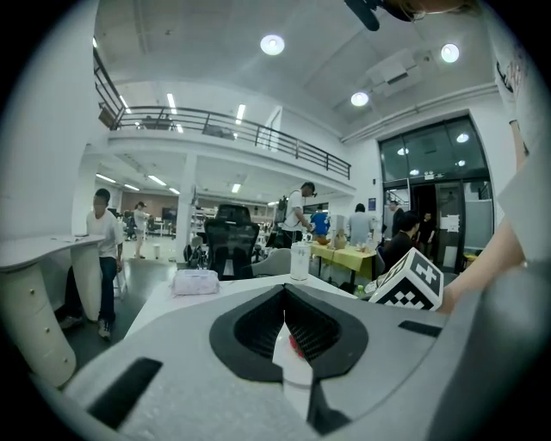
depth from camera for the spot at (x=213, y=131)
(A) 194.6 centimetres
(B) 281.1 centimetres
B
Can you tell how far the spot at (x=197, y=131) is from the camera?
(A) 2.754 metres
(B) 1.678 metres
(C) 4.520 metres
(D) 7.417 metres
A
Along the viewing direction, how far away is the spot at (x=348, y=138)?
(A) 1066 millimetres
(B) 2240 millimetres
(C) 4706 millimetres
C
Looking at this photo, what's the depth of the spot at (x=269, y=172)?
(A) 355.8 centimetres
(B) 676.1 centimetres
A
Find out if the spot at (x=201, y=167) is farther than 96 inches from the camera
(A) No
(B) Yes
B
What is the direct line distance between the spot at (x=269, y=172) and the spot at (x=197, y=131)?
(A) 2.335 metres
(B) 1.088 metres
A
